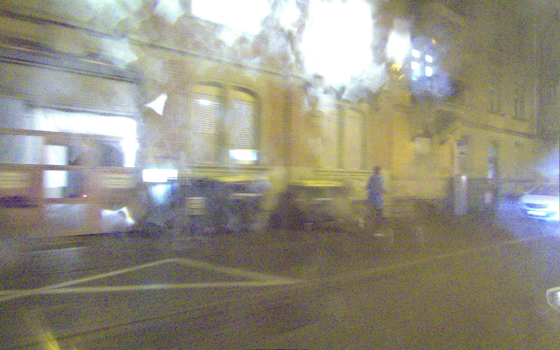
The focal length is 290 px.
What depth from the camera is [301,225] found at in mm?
8251

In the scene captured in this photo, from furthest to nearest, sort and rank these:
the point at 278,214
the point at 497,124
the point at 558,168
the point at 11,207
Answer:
the point at 558,168, the point at 497,124, the point at 278,214, the point at 11,207

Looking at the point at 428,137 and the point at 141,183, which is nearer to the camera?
the point at 141,183

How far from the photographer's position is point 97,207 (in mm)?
6496

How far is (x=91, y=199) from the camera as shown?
21.1 ft

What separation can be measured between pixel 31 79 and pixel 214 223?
4.75 metres

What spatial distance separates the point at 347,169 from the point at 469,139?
648 centimetres

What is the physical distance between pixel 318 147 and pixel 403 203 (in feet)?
15.2

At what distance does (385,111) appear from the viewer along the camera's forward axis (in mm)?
10835

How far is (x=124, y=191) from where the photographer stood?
22.2 feet

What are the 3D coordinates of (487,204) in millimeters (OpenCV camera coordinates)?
(9298, 1212, 12985)

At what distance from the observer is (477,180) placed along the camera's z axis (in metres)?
12.7

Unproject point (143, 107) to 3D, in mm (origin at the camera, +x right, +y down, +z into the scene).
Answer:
(-3289, -1595, 6814)

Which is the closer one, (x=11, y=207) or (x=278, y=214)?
(x=11, y=207)

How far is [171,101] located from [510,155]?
60.4 ft

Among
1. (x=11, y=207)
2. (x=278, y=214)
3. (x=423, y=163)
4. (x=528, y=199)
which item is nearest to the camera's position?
(x=11, y=207)

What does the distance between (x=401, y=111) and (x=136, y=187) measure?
969cm

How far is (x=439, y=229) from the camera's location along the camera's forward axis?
8.07 m

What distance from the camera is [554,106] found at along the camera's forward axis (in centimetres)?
1946

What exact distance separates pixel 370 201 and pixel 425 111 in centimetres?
558

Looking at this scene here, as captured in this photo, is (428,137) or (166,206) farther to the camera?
(428,137)

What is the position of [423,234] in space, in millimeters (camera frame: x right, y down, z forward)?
(3718, 1447, 7548)

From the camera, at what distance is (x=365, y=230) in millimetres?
7570
